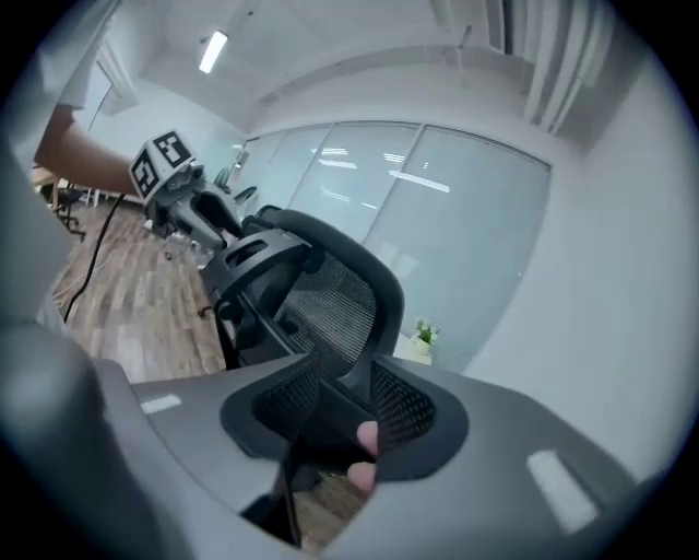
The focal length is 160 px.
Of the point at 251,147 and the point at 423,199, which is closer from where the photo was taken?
the point at 423,199

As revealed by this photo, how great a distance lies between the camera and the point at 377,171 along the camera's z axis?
122.7cm

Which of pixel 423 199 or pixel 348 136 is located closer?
pixel 423 199

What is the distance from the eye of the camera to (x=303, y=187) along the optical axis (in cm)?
164.7

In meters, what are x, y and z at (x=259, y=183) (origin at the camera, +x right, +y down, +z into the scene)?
(-1.354, -1.440, 2.159)

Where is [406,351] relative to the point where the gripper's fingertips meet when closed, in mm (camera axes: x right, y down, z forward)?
(321, 343, 705)

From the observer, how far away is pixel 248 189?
81.21 inches

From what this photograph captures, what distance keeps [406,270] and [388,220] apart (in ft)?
1.301

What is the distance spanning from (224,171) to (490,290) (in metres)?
3.984

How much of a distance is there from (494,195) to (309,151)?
75.22 inches

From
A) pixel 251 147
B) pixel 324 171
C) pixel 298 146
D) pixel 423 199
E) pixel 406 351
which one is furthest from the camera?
pixel 251 147

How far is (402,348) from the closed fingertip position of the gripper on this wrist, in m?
0.853

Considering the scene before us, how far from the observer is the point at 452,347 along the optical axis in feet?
2.917

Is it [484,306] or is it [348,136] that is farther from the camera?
[348,136]

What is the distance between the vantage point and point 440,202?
978 millimetres

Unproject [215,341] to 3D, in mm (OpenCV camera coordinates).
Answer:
(-991, 483, 1002)

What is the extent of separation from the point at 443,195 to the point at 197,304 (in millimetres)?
2254

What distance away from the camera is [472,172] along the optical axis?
34.03 inches

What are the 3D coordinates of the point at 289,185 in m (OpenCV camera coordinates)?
(-0.688, -1.092, 1.762)

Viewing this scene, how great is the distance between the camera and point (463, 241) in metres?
0.901

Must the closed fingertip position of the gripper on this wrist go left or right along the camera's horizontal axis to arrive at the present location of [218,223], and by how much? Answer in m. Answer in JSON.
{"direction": "left", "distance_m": 0.232}

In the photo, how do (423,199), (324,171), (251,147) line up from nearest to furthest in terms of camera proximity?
(423,199)
(324,171)
(251,147)

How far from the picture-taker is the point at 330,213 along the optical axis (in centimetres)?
142.8

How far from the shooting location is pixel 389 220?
1157 mm

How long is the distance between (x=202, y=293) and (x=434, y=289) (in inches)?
82.85

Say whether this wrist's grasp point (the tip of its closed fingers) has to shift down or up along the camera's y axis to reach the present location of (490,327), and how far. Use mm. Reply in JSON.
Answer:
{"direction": "down", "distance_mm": 245}

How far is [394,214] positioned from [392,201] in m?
0.110
